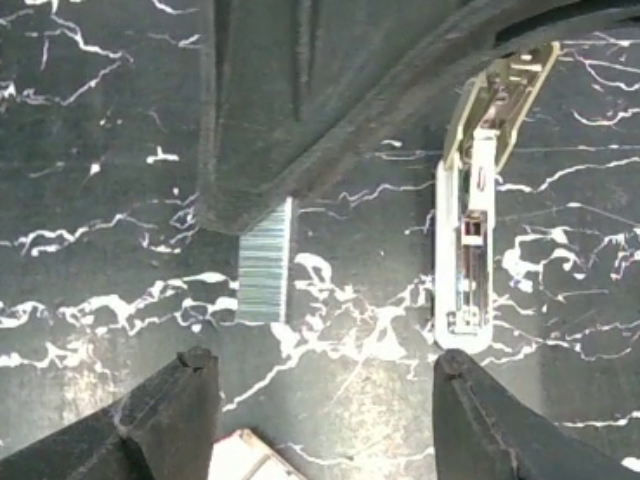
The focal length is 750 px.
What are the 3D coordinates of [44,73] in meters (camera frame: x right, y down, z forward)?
(-0.144, -0.087, 0.405)

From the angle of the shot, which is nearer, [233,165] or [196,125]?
[233,165]

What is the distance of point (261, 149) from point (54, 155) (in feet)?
0.83

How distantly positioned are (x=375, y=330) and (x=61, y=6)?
239 millimetres

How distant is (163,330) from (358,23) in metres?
0.25

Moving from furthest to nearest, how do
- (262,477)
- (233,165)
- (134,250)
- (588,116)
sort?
(588,116) > (134,250) > (262,477) > (233,165)

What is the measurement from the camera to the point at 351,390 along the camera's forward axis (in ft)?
1.25

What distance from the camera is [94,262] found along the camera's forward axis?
38.7 cm

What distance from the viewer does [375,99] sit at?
16.2 centimetres

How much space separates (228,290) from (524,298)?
15.7cm

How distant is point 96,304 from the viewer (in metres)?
0.38

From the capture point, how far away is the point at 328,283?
392 millimetres

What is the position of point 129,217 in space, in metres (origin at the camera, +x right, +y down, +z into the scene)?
(-0.097, -0.011, 0.393)

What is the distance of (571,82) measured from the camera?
0.42 m

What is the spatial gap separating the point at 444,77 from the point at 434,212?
0.780ft

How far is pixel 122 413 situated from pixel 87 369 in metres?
0.29

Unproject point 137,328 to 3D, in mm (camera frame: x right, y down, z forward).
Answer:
(-91, 45, 382)

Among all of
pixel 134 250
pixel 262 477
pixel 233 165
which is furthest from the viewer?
pixel 134 250

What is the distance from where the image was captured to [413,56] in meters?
0.15

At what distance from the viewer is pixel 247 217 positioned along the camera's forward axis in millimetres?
180

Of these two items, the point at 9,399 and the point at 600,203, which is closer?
the point at 9,399

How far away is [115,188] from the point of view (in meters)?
0.40

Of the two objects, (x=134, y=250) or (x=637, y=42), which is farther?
(x=637, y=42)
